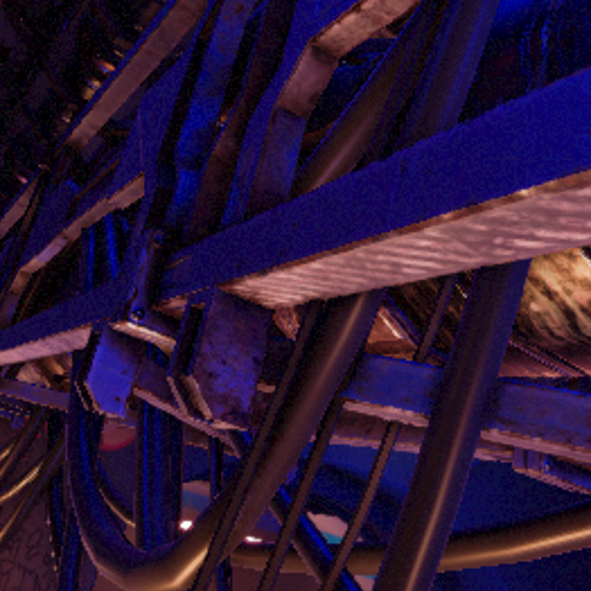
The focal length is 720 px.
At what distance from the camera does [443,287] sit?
7.43ft

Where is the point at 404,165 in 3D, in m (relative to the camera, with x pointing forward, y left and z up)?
(1.45, -0.21, 0.27)

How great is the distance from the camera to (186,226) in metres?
2.62

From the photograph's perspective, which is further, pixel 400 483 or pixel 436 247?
pixel 400 483

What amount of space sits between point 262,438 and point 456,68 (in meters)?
1.08

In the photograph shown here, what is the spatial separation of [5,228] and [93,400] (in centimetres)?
843

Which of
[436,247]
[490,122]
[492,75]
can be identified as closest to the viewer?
[490,122]

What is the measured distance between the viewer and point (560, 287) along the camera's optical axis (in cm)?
216

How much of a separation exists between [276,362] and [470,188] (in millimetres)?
1021

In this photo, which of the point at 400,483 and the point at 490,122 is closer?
the point at 490,122

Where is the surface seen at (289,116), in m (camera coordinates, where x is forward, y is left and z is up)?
(2.30, 0.02, 0.60)

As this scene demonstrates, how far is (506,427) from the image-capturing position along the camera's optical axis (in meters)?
1.95

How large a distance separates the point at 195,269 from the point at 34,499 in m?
6.50

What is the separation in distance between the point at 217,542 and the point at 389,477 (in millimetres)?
21108

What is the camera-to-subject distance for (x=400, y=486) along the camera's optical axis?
895 inches

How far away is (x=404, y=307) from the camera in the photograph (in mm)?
2724

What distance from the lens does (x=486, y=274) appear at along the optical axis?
1937 mm

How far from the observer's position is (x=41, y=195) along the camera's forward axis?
7.16 metres

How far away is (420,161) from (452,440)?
79cm

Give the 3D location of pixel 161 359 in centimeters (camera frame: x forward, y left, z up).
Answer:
(479, 88, -37)

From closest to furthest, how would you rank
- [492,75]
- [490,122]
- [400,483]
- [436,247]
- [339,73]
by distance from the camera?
[490,122], [436,247], [492,75], [339,73], [400,483]

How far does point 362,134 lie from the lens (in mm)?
2478

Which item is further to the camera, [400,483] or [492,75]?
[400,483]
